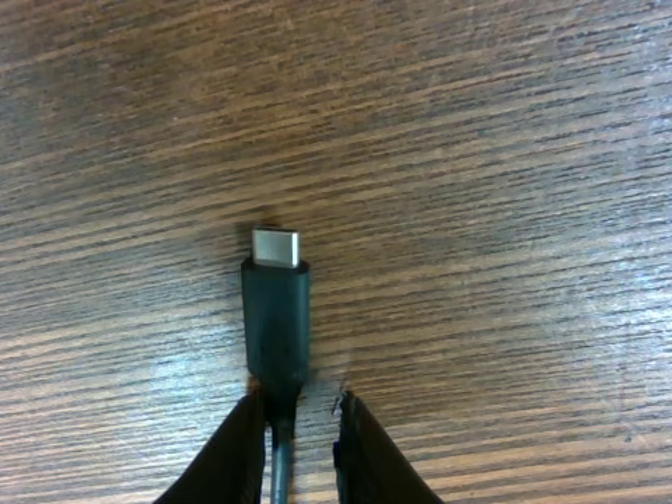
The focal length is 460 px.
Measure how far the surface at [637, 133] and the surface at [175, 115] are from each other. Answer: 7.3 centimetres
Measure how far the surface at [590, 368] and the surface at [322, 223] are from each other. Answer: 5.9 centimetres
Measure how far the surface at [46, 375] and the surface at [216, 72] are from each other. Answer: 7.2 centimetres
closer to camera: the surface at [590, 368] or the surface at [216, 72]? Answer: The surface at [216, 72]
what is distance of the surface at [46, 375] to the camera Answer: 9.0 centimetres
